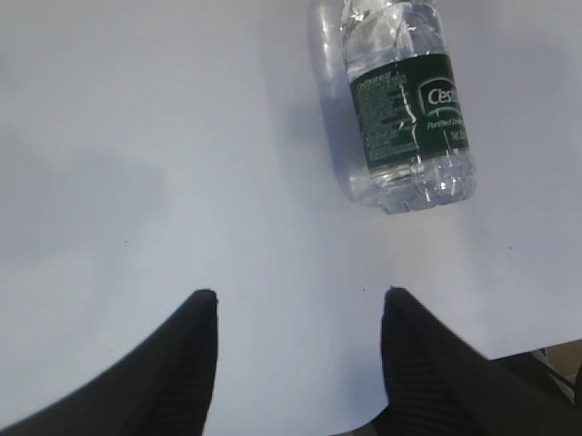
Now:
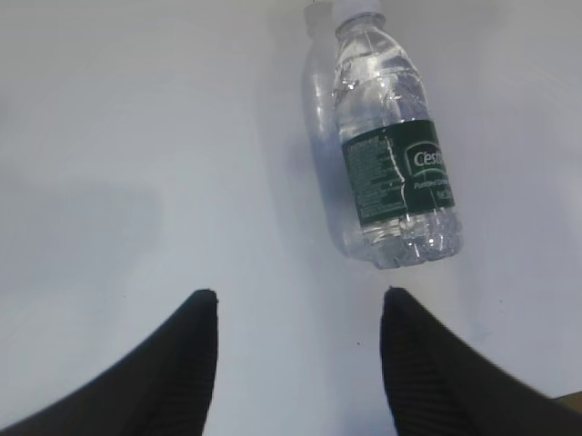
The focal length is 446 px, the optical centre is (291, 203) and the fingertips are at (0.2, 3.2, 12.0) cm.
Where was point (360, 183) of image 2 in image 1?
[369, 123]
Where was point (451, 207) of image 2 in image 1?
[465, 149]
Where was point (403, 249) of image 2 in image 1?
[413, 193]
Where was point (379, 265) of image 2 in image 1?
[388, 210]
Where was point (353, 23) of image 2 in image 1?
out of view
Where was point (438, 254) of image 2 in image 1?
[450, 198]
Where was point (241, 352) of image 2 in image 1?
[246, 299]
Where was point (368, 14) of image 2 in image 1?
out of view
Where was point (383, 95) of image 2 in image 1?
[395, 28]
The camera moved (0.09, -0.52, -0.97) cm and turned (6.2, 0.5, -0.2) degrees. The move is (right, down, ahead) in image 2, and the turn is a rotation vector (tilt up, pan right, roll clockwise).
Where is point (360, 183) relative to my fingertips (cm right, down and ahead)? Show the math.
Same point in image 1: (369, 123)
Lens distortion: small, but the point shifts too little to triangulate reliably
Depth by eye: about 27.2 cm
Right of the camera = (x - centre x) * depth / focal length = (360 - 291) * 27.2 / 446 = 4.2 cm
Down from the camera = (y - centre y) * depth / focal length = (183 - 203) * 27.2 / 446 = -1.2 cm
From the fingertips = (right, down, depth) - fingertips = (4.2, -1.2, 27.2) - (0.2, 3.2, 12.0) = (4.0, -4.4, 15.2) cm
Is that point where the fingertips would close? no
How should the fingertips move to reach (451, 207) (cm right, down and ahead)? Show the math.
Same point in image 1: (465, 149)
Lens distortion: small, but the point shifts too little to triangulate reliably
Depth by eye: about 26.5 cm
Right of the camera = (x - centre x) * depth / focal length = (451 - 291) * 26.5 / 446 = 9.5 cm
Down from the camera = (y - centre y) * depth / focal length = (207 - 203) * 26.5 / 446 = 0.2 cm
From the fingertips = (right, down, depth) - fingertips = (9.5, 0.2, 26.5) - (0.2, 3.2, 12.0) = (9.3, -3.0, 14.5) cm
Is that point where the fingertips would close? no
